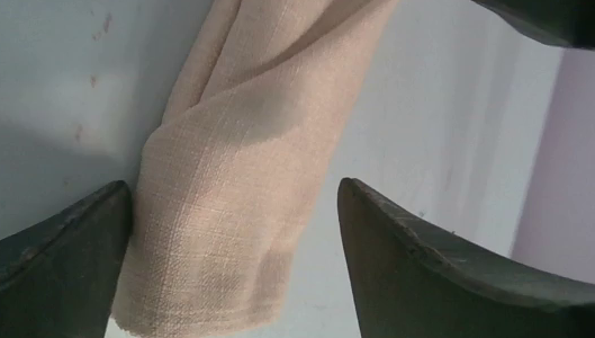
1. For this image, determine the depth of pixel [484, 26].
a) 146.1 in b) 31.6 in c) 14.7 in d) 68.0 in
c) 14.7 in
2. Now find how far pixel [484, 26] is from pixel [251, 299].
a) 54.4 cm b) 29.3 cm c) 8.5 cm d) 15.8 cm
b) 29.3 cm
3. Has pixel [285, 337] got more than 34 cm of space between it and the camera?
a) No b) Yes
a) No
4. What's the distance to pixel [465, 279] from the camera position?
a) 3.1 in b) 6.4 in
a) 3.1 in
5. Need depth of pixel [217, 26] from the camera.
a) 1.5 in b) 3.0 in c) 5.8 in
c) 5.8 in
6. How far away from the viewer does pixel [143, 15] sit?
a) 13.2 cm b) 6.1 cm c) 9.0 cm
a) 13.2 cm
